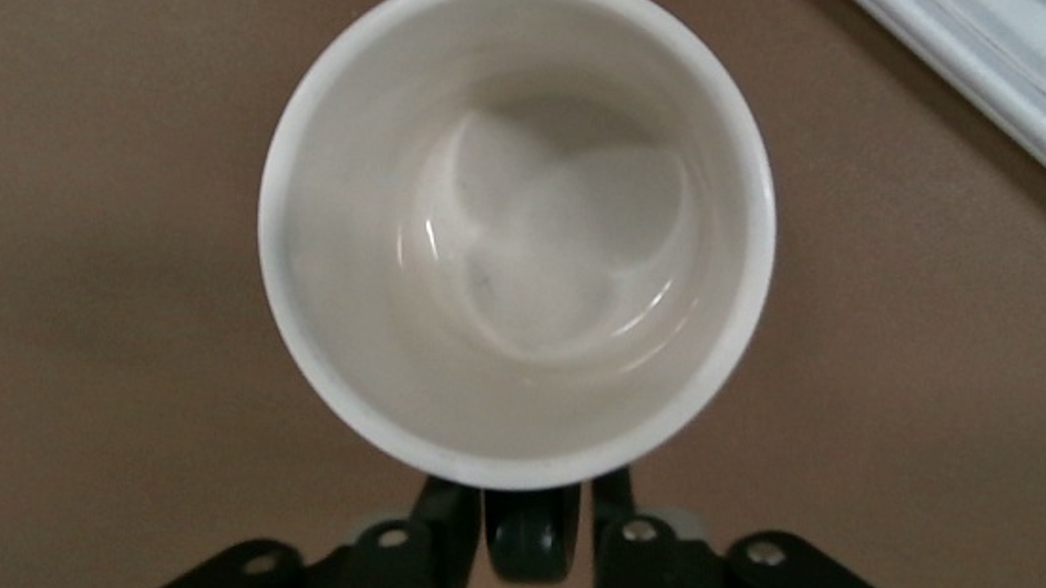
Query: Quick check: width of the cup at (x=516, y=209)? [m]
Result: 0.092 metres
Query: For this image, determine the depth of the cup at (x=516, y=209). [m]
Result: 0.207 metres
